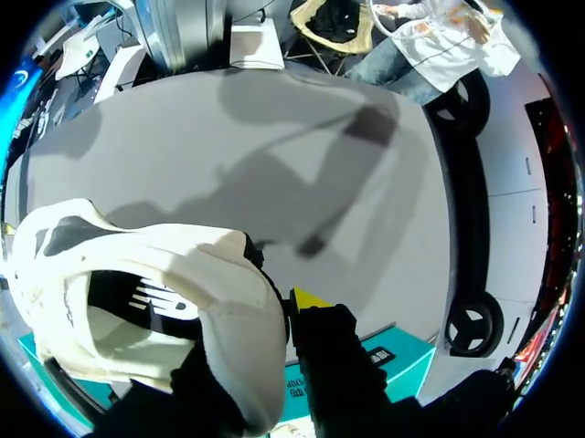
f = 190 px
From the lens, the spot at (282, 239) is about 316 mm away.
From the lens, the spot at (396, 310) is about 370 mm away.
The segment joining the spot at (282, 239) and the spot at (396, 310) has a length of 331 mm.
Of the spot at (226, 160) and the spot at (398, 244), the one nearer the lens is the spot at (226, 160).
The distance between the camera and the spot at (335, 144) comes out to 351 mm.
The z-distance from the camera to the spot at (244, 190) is 305 mm.
